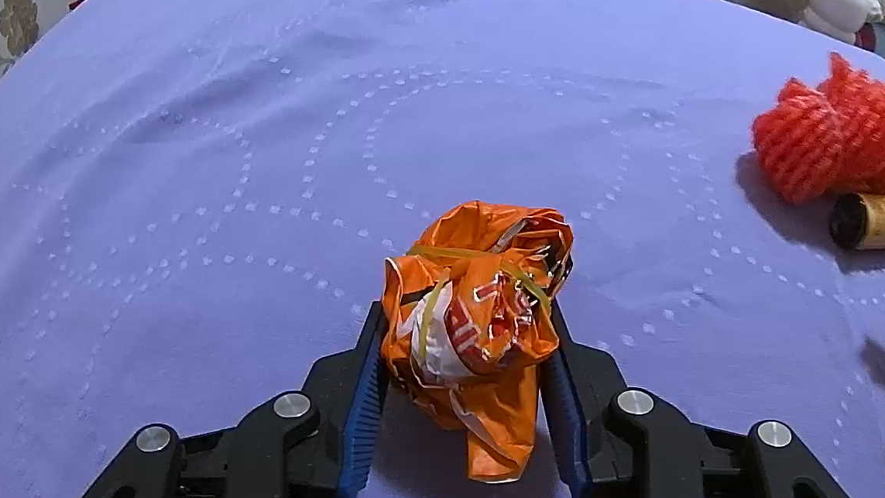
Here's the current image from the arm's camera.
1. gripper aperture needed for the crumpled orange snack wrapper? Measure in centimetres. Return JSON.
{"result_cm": 3.4}
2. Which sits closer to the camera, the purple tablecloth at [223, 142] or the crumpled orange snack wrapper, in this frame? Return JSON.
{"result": "crumpled orange snack wrapper"}
